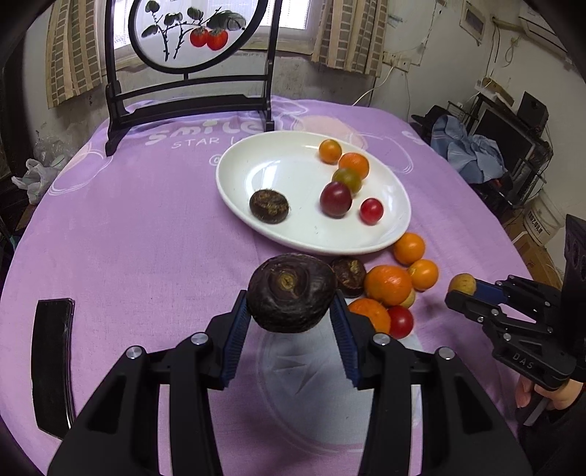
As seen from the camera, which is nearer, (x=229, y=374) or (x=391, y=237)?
(x=229, y=374)

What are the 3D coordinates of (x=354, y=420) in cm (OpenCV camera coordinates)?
(5.2, 14.4, 13.3)

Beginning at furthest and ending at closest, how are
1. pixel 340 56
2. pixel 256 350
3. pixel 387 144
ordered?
pixel 340 56, pixel 387 144, pixel 256 350

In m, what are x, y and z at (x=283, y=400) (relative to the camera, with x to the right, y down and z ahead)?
(-0.005, 0.123, 0.142)

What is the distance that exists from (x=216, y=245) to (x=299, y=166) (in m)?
0.180

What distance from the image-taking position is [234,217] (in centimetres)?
25.2

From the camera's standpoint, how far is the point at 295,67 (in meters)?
0.838

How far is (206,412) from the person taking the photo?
4.6cm

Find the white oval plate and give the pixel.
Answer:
[293,234]

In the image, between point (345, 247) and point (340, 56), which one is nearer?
point (345, 247)

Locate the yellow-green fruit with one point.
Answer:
(462, 284)

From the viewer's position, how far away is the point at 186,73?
1.048ft

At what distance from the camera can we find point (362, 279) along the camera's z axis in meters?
0.203

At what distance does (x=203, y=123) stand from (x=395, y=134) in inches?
17.72

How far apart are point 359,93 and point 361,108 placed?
2.002ft

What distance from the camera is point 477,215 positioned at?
33.4 cm

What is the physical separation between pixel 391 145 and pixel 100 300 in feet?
1.869

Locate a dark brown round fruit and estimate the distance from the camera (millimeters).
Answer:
(291, 293), 105 millimeters

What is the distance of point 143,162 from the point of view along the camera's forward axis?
302mm

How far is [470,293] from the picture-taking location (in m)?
0.143
